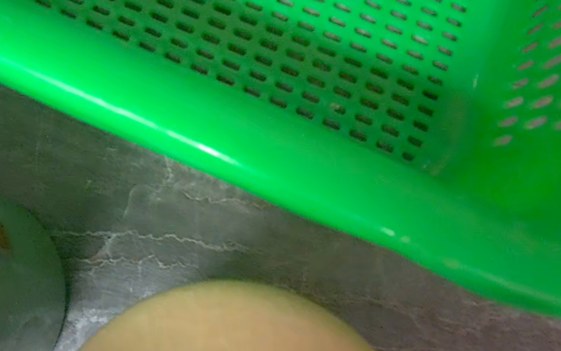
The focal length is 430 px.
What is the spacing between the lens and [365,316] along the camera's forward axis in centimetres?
17.3

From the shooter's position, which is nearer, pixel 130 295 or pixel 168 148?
pixel 168 148

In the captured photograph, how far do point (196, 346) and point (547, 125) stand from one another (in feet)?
0.46

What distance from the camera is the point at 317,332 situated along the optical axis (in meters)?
0.08

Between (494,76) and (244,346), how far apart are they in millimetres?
162

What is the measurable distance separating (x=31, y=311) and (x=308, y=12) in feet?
0.51

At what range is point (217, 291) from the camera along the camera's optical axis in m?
0.08

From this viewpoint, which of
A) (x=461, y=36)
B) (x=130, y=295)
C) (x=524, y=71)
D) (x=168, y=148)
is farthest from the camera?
(x=461, y=36)

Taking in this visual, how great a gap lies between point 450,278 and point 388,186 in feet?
0.06

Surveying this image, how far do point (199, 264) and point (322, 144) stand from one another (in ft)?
0.33

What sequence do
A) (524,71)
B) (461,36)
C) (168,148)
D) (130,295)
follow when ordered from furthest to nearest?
(461,36) → (524,71) → (130,295) → (168,148)

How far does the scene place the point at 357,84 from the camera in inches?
7.46

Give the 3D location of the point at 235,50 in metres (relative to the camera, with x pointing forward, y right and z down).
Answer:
(0.187, -0.021, -0.049)

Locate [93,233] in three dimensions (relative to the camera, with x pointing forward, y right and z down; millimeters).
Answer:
(161, -75, 22)

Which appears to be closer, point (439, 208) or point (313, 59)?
point (439, 208)

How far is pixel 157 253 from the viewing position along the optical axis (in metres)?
0.16

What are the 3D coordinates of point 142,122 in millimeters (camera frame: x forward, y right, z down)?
(75, -25, -9)

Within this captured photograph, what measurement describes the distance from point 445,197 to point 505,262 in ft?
0.05

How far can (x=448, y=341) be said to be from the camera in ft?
0.58

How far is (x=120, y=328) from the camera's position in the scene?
7.6cm

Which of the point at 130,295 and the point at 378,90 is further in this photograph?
the point at 378,90

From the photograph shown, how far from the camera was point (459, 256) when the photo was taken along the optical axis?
0.264 ft

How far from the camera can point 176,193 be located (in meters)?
0.17
